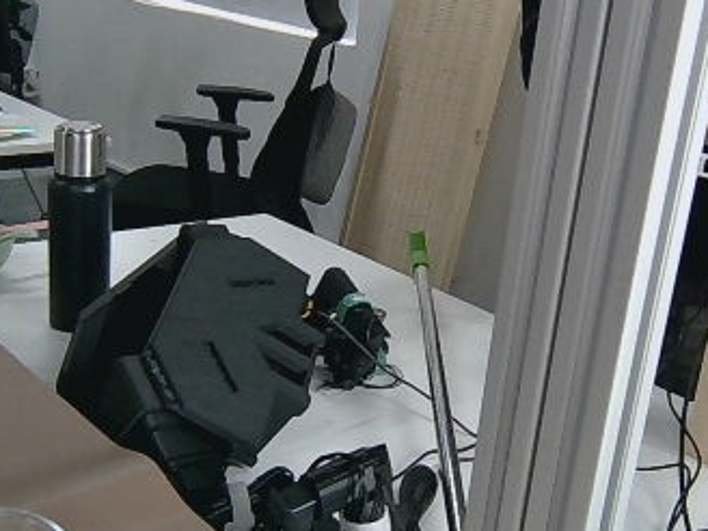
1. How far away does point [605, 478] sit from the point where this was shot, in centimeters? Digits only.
38.4
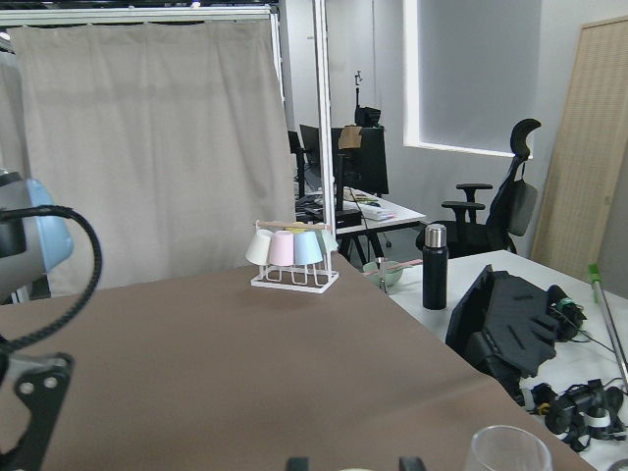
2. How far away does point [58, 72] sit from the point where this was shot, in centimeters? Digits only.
175.5
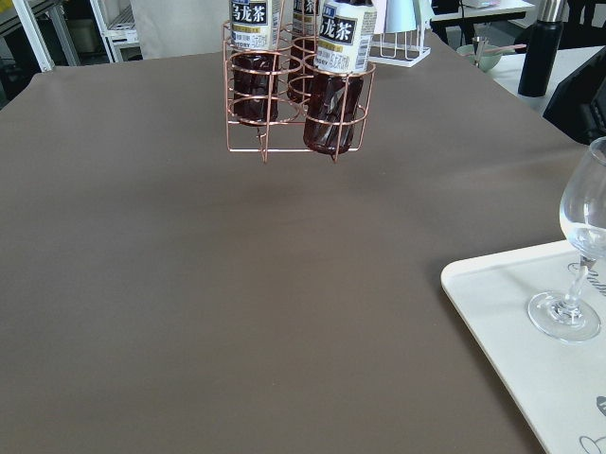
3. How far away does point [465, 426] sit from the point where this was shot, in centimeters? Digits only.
38.6
